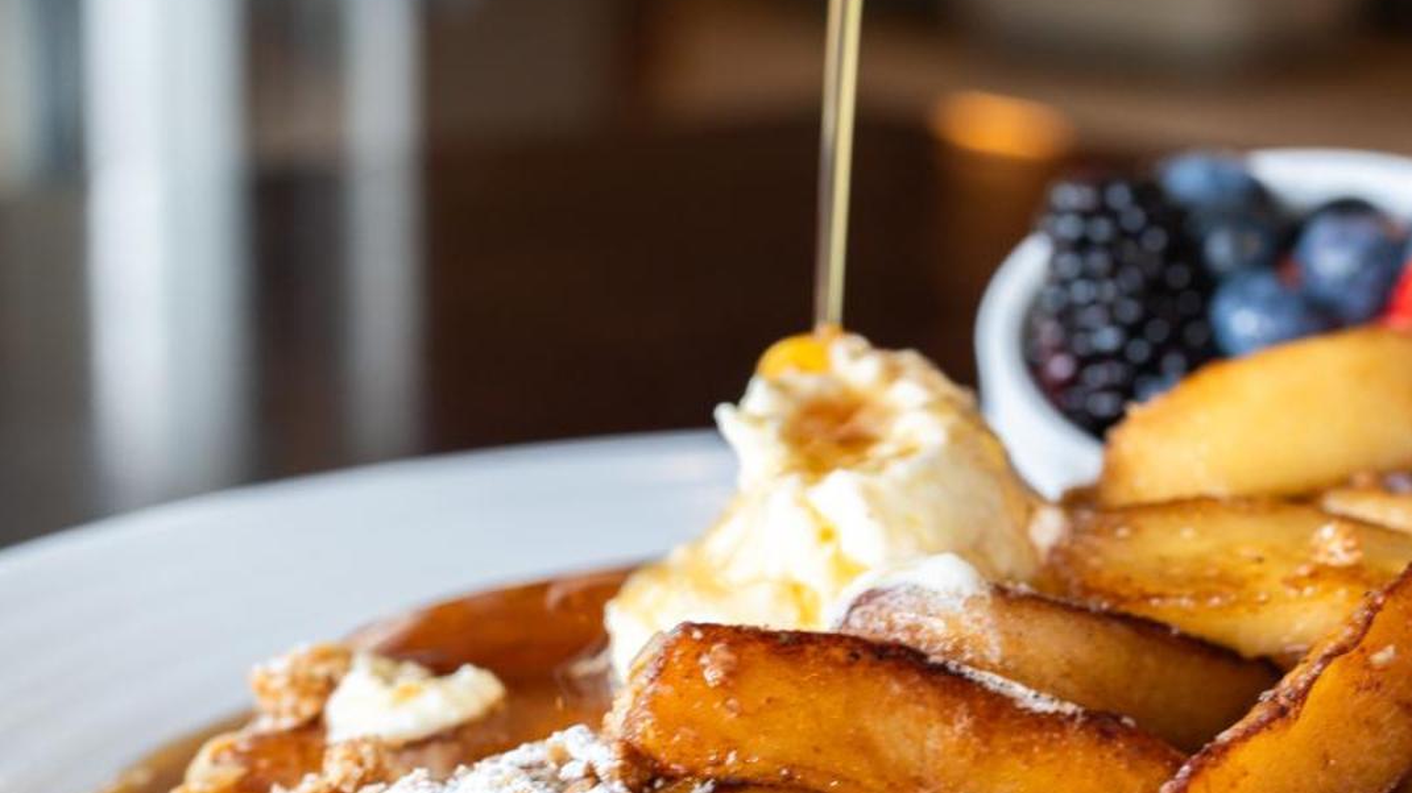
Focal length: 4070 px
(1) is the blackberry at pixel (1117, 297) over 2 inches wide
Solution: no
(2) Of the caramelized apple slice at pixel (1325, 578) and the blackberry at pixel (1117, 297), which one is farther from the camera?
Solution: blackberry
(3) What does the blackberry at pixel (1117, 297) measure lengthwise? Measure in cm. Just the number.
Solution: 3.1
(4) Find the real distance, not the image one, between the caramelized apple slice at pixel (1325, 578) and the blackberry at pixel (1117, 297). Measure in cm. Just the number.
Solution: 9.8
